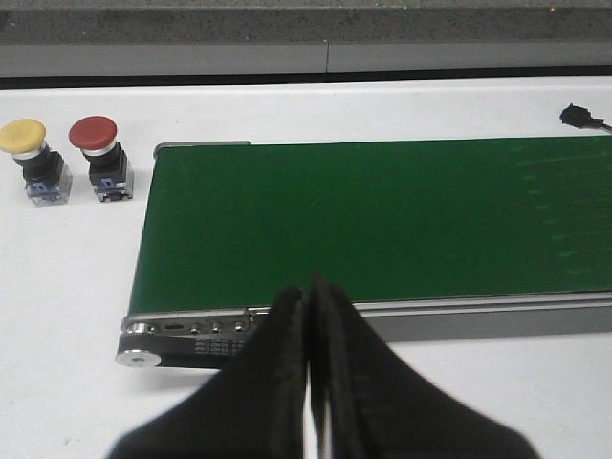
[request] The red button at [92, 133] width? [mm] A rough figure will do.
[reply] ~37 mm
